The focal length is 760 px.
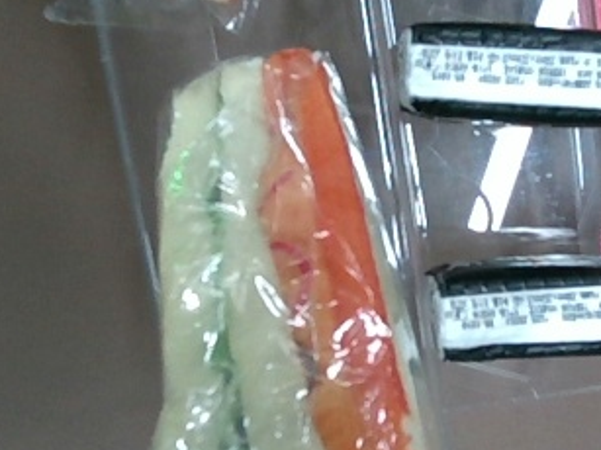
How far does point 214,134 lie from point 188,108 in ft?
0.047

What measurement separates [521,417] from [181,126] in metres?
0.257

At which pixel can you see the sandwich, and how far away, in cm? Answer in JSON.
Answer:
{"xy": [288, 376], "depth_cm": 14.5}

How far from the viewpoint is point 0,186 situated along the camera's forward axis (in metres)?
0.373

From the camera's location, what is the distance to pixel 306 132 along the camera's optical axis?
181mm

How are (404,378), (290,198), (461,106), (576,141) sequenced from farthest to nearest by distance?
(576,141), (461,106), (290,198), (404,378)

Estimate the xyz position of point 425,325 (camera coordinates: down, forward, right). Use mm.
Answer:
(31, 227, 38)

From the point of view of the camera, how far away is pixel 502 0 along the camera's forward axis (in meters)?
0.341

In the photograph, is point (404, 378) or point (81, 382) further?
point (81, 382)

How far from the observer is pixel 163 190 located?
0.184m

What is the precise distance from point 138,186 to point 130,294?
0.171 ft

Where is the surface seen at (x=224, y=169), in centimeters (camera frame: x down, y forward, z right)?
(-1.3, 17.9, -1.7)

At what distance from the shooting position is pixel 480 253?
35.8 cm

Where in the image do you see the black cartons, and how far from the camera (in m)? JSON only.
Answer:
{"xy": [523, 73], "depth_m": 0.212}

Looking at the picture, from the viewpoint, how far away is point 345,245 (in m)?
0.160

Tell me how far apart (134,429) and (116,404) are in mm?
15

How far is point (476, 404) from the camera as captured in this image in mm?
371

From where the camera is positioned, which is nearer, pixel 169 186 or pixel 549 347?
pixel 169 186

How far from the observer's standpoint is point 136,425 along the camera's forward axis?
1.256 feet

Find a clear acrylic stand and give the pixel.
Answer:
[357,81]
